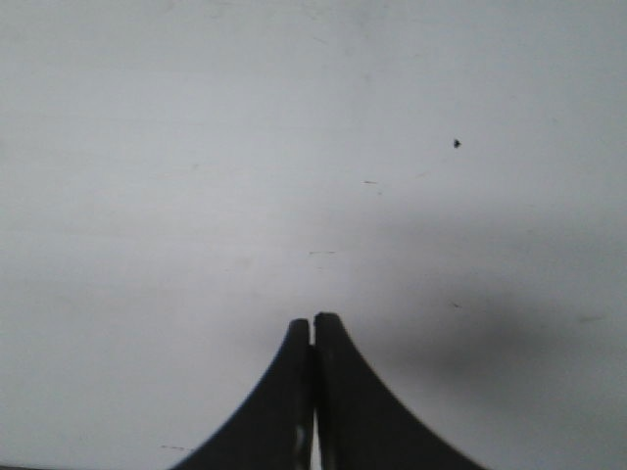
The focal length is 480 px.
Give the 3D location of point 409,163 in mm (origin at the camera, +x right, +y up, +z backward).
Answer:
(61, 38, -300)

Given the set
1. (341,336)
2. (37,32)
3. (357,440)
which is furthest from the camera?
(37,32)

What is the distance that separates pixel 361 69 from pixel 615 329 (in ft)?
0.742

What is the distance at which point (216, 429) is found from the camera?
304 mm

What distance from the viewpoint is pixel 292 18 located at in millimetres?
297

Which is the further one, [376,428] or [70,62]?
[70,62]

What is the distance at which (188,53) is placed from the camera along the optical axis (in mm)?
297

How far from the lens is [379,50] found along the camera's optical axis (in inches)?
11.74

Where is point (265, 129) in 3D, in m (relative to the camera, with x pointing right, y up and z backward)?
(-0.028, 0.058, -0.300)

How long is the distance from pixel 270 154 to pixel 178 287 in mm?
101

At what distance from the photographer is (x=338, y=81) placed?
0.981ft

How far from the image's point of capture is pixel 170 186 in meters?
0.300

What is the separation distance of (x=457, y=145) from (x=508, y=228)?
0.061 m

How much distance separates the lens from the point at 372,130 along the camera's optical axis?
0.300m

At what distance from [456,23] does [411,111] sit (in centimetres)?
5.9

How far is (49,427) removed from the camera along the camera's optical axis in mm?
304

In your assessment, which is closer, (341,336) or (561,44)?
(341,336)

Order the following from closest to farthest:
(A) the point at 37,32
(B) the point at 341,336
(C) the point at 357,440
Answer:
(C) the point at 357,440 < (B) the point at 341,336 < (A) the point at 37,32

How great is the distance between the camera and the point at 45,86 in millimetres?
297

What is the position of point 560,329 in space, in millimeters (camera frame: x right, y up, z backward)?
(156, -66, -303)

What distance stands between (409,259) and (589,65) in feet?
0.532

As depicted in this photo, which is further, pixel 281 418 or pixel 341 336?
pixel 341 336

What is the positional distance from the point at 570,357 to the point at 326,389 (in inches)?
10.85
